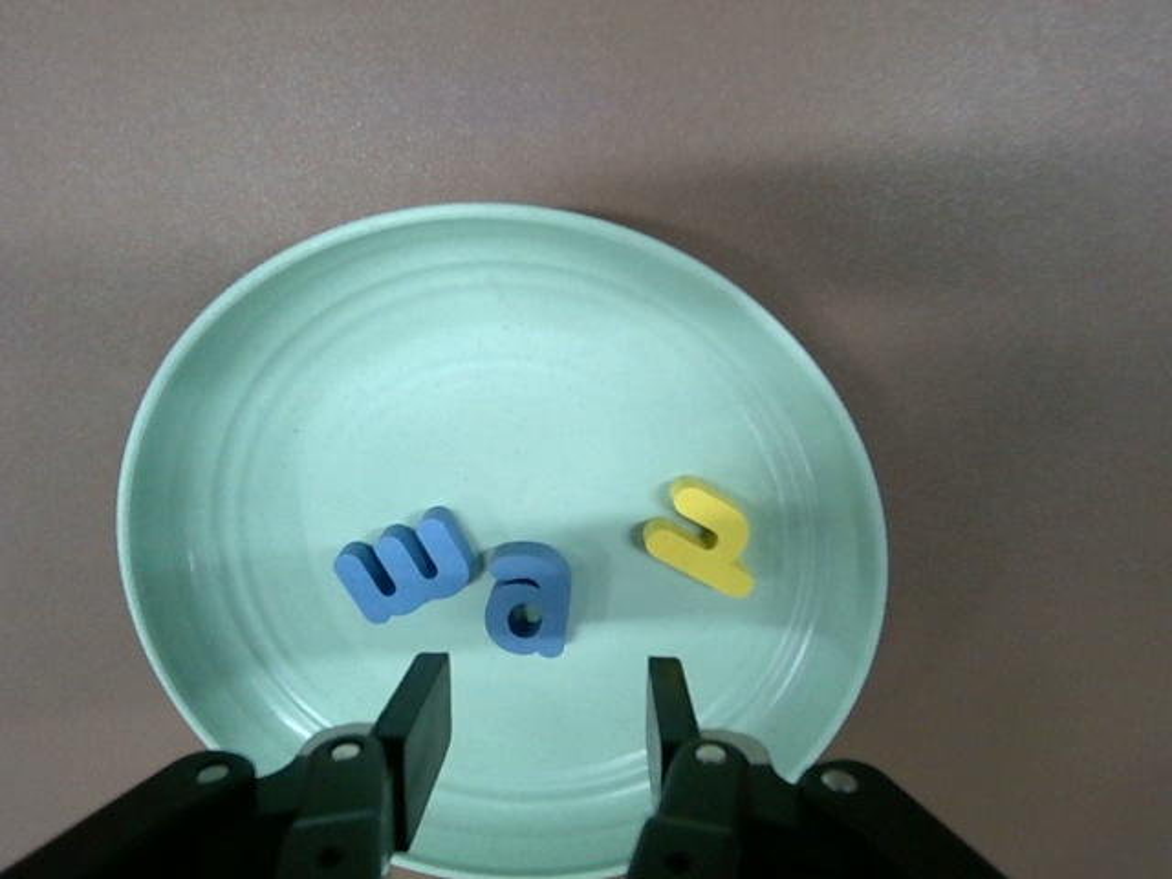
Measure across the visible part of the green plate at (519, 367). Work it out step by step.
True size: about 19.4 cm
Edges: (183, 335), (830, 737)
Size in the image = sqrt((830 - 183)^2 + (737 - 335)^2) = 762 px
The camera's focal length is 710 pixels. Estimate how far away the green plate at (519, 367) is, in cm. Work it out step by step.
Distance from the camera = focal length * true size / size in the image = 710 * 19.4 / 762 = 18.1 cm
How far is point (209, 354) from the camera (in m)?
0.171
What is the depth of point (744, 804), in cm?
10.5
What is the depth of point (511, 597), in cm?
20.1
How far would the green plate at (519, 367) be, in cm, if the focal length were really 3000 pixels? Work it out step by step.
Distance from the camera = focal length * true size / size in the image = 3000 * 19.4 / 762 = 76.4 cm
